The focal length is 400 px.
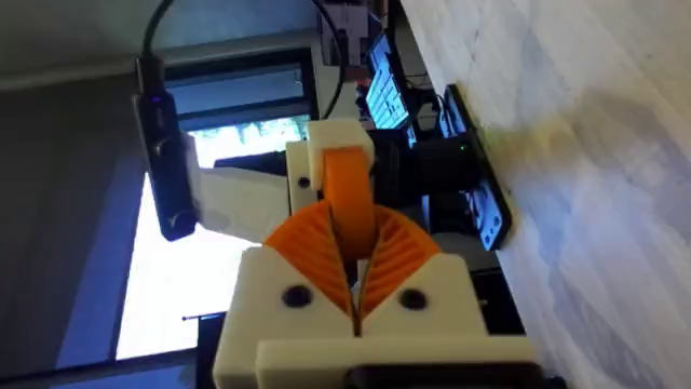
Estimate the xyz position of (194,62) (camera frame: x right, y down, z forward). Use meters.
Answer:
(-1.353, -1.105, 3.441)

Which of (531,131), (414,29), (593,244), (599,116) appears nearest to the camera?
(599,116)

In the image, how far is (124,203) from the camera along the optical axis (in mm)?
2724

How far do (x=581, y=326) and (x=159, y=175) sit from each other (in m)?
0.34

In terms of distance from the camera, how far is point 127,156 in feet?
9.67

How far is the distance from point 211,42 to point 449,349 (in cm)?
378.6

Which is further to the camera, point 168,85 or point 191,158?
point 168,85

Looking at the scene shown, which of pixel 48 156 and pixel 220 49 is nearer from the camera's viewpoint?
pixel 48 156

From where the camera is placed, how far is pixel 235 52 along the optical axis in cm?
342.9

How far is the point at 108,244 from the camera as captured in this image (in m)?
2.55

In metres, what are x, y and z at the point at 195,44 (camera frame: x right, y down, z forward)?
(-1.338, -1.250, 3.426)

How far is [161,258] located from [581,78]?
2.74 metres

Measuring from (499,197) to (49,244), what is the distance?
118.12 inches

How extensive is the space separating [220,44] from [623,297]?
3707mm

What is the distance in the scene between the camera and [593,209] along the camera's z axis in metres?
0.25

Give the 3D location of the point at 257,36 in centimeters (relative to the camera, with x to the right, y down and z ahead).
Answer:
(-80.6, -132.8, 343.4)

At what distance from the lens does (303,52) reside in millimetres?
3505

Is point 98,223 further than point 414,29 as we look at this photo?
Yes

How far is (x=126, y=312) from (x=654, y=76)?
108.32 inches

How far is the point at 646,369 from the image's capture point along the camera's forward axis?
225mm

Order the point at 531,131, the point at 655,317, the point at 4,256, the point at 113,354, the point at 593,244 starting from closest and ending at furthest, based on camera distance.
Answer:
the point at 655,317 → the point at 593,244 → the point at 531,131 → the point at 113,354 → the point at 4,256

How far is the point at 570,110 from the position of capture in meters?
0.26

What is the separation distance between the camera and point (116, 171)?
2.87 metres
